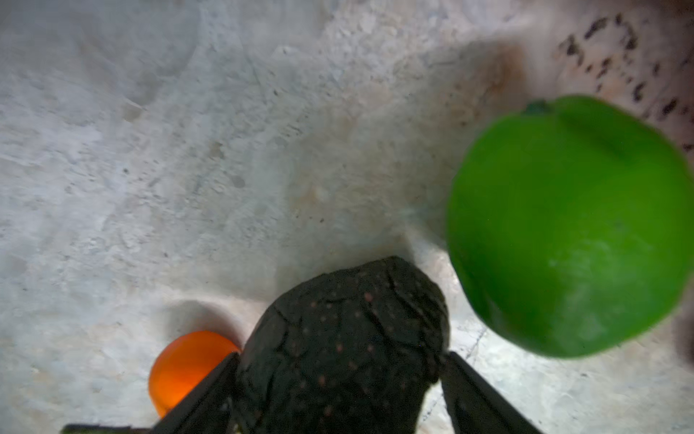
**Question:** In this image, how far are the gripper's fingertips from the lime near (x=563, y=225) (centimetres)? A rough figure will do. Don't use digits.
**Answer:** eight centimetres

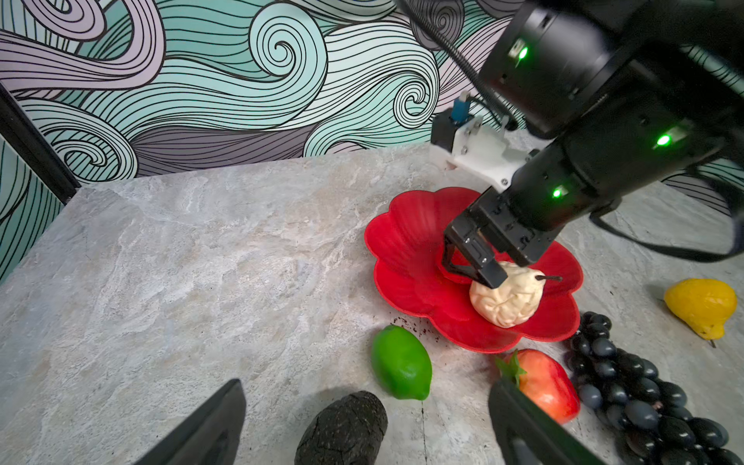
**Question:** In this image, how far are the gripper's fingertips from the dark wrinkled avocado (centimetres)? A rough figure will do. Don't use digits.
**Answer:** twelve centimetres

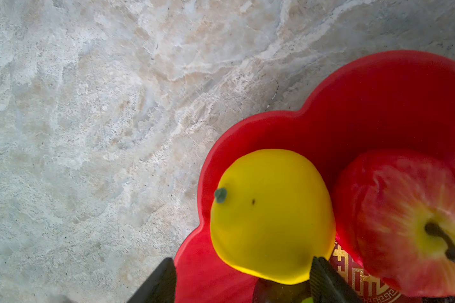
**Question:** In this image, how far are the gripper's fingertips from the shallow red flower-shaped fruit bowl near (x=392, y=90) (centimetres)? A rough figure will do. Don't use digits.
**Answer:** eleven centimetres

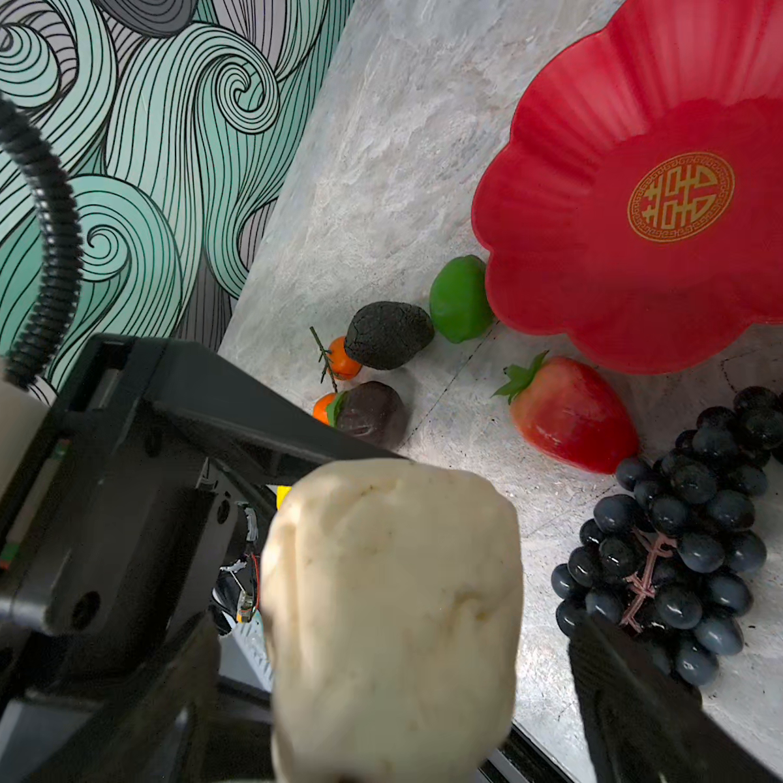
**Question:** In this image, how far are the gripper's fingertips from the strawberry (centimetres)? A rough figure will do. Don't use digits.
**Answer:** nineteen centimetres

